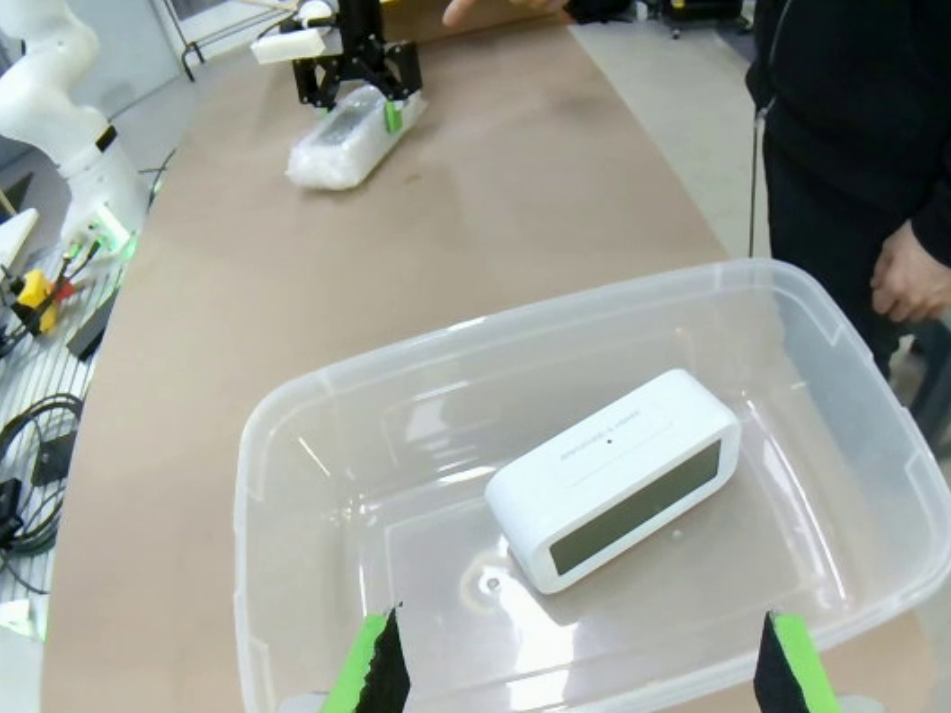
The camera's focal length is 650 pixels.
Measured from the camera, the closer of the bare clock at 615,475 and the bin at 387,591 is the bare clock.
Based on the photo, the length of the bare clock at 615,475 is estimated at 5 inches.
